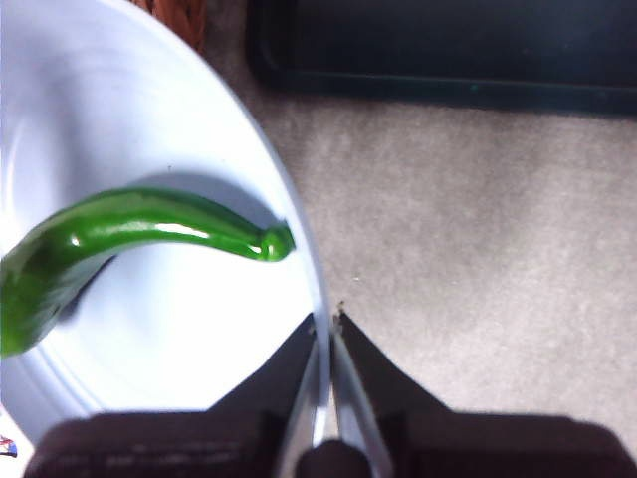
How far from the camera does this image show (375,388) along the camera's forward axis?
8.7cm

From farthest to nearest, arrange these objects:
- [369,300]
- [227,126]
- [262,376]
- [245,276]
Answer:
[369,300] > [245,276] > [227,126] > [262,376]

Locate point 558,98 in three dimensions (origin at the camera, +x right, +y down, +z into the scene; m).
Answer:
(0.094, -0.056, 0.183)

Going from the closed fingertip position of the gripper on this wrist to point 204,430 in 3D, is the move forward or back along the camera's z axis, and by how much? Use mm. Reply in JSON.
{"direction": "back", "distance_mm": 68}

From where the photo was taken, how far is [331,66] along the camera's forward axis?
232 mm

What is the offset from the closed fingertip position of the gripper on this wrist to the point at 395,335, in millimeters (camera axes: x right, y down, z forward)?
(35, 21, 112)

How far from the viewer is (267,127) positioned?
10.22 inches

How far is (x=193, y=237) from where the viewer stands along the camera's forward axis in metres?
0.148

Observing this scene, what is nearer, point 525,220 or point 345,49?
point 525,220

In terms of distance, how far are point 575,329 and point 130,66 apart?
0.201 m

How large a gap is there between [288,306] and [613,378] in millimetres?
144

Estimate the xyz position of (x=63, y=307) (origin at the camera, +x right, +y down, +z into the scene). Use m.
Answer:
(-0.111, 0.029, 0.191)

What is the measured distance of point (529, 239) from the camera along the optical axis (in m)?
0.199

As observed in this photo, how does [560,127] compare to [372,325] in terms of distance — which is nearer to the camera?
[560,127]

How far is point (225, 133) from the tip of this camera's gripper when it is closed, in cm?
7.2

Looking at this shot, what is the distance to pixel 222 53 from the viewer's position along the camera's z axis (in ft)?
0.882

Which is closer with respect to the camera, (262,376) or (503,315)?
(262,376)

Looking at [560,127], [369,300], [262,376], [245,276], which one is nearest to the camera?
[262,376]

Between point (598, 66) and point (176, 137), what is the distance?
0.163 metres

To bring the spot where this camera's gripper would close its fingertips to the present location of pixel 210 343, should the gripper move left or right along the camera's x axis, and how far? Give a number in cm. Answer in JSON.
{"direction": "left", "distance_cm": 4.6}

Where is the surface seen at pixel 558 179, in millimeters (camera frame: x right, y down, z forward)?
(98, -24, 191)

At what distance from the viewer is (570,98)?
18.1 centimetres

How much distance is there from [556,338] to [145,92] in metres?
0.192

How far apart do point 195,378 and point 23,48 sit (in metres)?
0.137

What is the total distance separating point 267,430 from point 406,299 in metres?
0.174

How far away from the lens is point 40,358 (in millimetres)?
210

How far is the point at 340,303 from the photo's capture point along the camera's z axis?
9.79 inches
